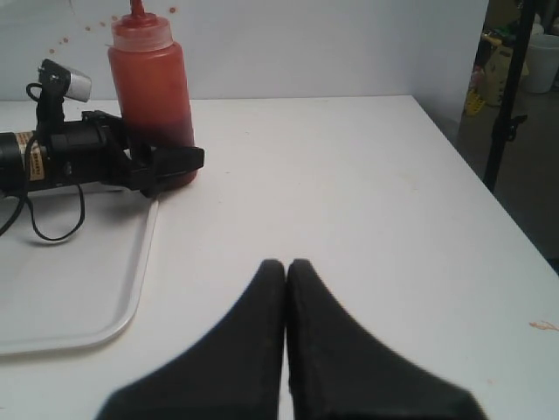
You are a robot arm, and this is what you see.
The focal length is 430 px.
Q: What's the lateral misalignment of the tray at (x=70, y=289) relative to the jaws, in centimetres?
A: 16.9 centimetres left
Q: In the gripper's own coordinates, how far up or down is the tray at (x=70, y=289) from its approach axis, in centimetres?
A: 12.3 centimetres down
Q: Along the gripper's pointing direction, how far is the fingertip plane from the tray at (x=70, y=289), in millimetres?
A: Approximately 204 millimetres
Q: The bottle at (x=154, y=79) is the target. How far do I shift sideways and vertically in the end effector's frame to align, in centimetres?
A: 12.1 centimetres left and 3.0 centimetres up
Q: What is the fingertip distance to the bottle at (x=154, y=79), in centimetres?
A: Approximately 36.1 centimetres
